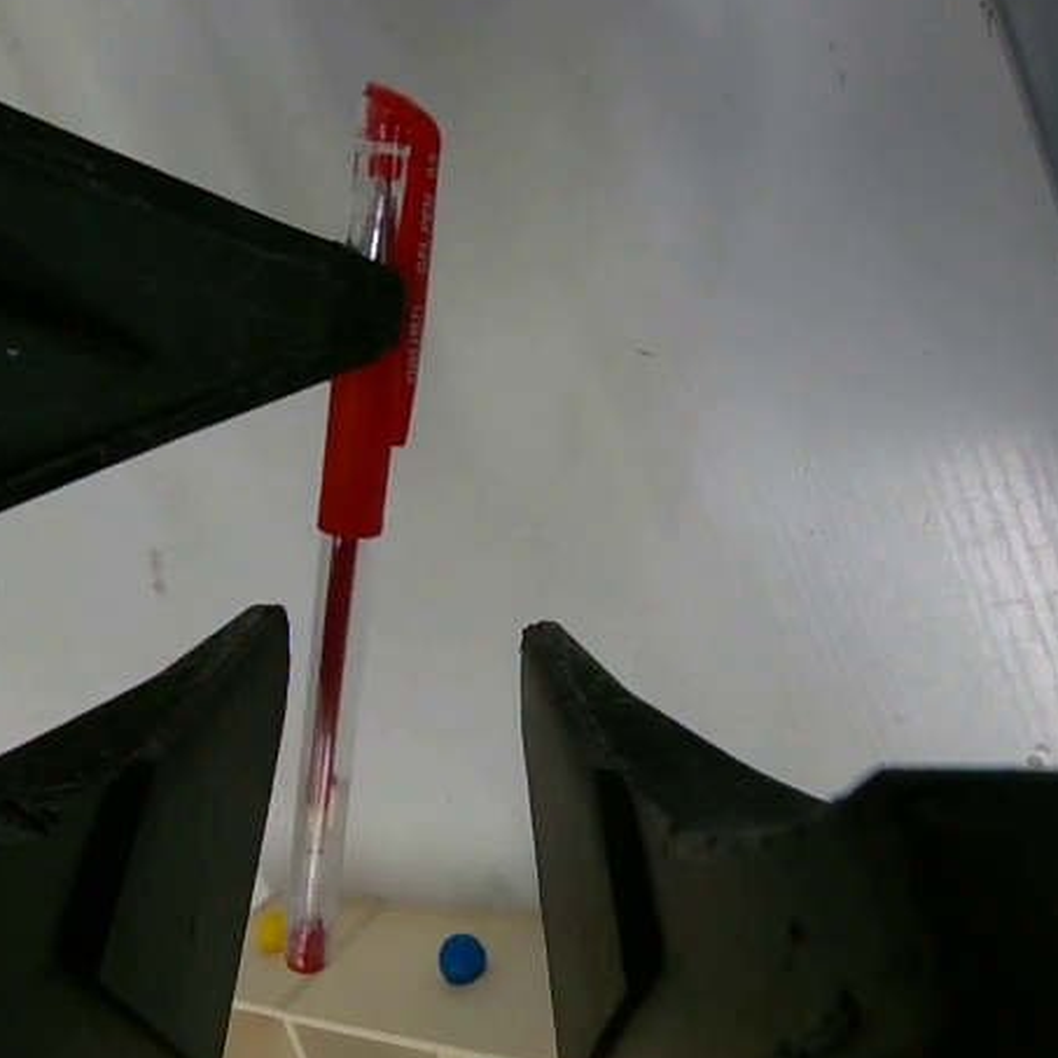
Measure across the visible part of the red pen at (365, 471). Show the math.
True span: about 14.8 cm
Endpoints: (313, 973), (405, 95)
Apparent span = sqrt((405 - 313)^2 + (973 - 95)^2) = 883 px
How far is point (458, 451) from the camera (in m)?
0.332
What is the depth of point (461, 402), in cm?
32.5
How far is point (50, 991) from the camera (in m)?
0.062
